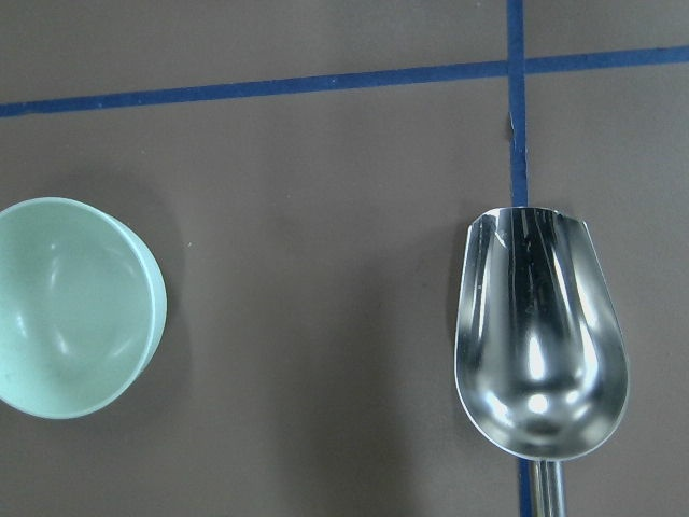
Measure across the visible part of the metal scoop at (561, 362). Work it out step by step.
Actual span ~ 9.8 cm
Opposite edges: (455, 362), (627, 362)
Span in the image = 627 - 455 = 172 px
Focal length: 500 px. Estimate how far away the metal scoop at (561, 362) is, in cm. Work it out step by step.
Distance = focal length * actual span / span in the image = 500 * 9.8 / 172 = 28.5 cm
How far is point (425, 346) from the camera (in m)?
0.332
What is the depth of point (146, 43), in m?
0.350
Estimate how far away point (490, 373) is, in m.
0.303
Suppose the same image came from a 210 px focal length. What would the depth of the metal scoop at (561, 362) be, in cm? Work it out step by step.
Distance = focal length * actual span / span in the image = 210 * 9.8 / 172 = 12.0 cm
